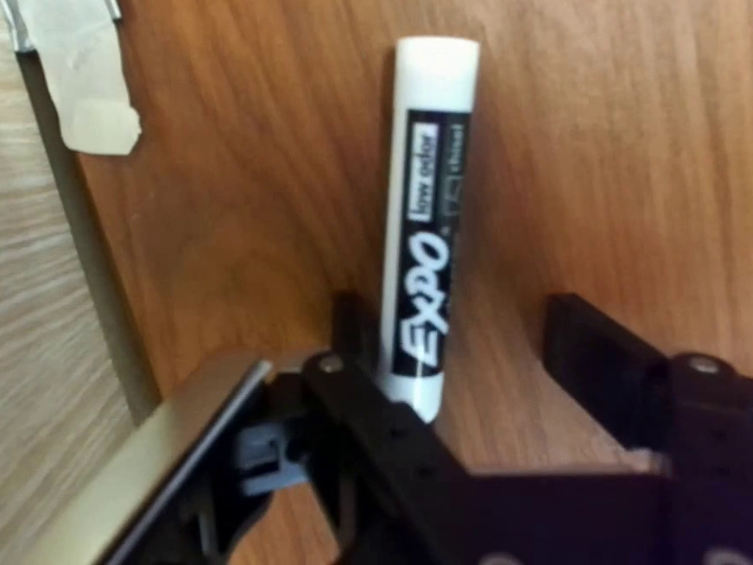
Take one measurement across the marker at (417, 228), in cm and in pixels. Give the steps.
Actual span ≈ 1.7 cm
Edges: (385, 227), (457, 231)
Apparent span = sqrt((457 - 385)^2 + (231 - 227)^2) = 72 px
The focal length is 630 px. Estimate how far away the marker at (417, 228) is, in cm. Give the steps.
Distance from the camera = focal length * actual span / apparent span = 630 * 1.7 / 72 = 14.9 cm
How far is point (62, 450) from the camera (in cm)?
14.8
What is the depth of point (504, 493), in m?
0.083
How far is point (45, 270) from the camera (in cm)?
15.9
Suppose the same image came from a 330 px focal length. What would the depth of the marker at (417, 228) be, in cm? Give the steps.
Distance from the camera = focal length * actual span / apparent span = 330 * 1.7 / 72 = 7.8 cm
